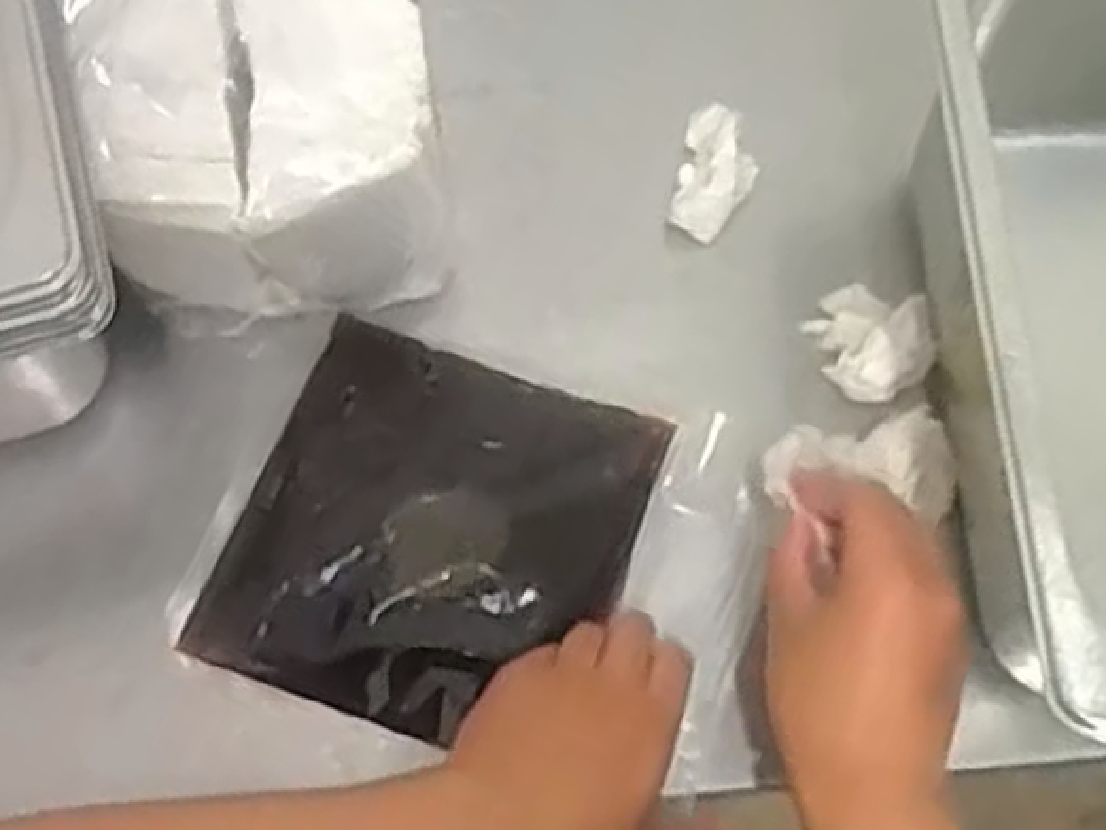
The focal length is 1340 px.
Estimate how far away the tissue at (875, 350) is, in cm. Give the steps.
Opposite edges: (798, 328), (932, 328)
Real size: about 6.1 cm
Size in pixels = 932 - 798 = 134 px
Depth = focal length * real size / size in pixels = 1340 * 6.1 / 134 = 61.0 cm
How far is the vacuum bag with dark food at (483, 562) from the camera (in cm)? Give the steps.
Opposite edges: (169, 596), (774, 757)
Real size: about 27.0 cm
Size in pixels = sqrt((774 - 169)^2 + (757 - 596)^2) = 626 px
Depth = focal length * real size / size in pixels = 1340 * 27.0 / 626 = 57.8 cm
